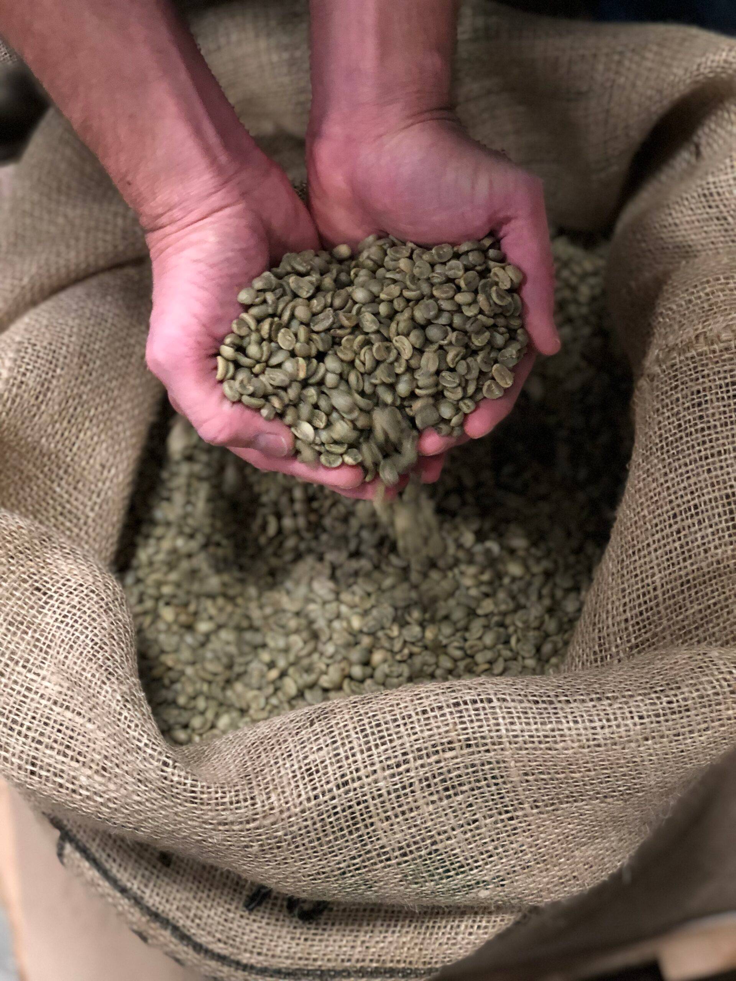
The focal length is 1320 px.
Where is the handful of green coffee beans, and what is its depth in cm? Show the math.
Position in the image: (376, 347)
Endpoints: (223, 383), (520, 312)
Apparent size = sqrt((520 - 223)**2 + (383 - 312)**2) = 305 px
Physical size ~ 13.5 cm
Distance from the camera = focal length * physical size / apparent size = 1320 * 13.5 / 305 = 58.4 cm
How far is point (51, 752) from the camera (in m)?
0.53
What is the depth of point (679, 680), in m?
0.53
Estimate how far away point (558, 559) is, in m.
0.68
